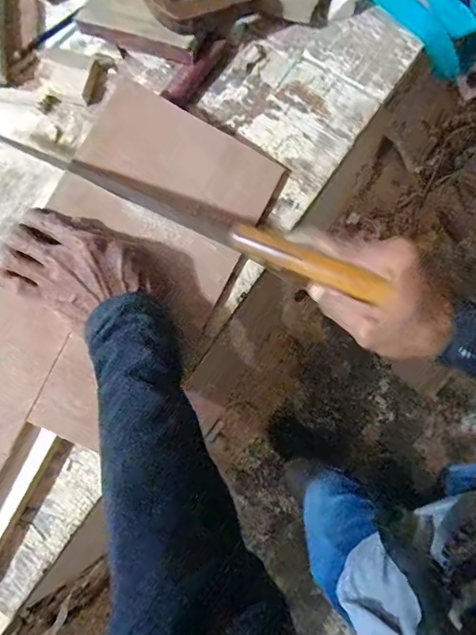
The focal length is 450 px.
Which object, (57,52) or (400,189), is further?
(400,189)

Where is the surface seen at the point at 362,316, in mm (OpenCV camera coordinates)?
(88, 0, 317)

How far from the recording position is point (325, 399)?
1.224m

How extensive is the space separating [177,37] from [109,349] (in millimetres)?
324

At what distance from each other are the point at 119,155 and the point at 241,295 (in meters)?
0.177

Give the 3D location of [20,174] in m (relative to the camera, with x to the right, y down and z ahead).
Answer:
(-0.229, -0.151, 0.473)

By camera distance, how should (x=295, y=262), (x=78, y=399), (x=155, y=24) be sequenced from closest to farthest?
(x=295, y=262) < (x=78, y=399) < (x=155, y=24)

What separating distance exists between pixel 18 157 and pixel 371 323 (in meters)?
0.404

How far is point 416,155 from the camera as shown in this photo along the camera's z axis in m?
1.273

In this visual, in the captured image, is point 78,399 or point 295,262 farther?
point 78,399

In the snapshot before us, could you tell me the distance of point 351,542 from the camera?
0.564 m

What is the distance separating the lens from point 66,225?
1.271 feet

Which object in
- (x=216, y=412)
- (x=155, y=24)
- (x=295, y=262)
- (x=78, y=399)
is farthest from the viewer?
(x=216, y=412)

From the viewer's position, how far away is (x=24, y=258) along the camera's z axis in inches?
14.71

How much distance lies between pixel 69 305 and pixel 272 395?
0.907m

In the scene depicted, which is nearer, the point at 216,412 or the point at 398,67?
the point at 398,67

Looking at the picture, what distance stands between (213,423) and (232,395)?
90mm

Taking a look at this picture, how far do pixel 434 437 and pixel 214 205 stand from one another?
100.3 cm

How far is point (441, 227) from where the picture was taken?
1.280m

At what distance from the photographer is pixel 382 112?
125.8 centimetres

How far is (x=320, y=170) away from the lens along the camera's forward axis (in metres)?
0.452

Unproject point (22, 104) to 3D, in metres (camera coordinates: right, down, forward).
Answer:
(-0.231, -0.228, 0.479)

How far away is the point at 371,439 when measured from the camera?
119.9cm
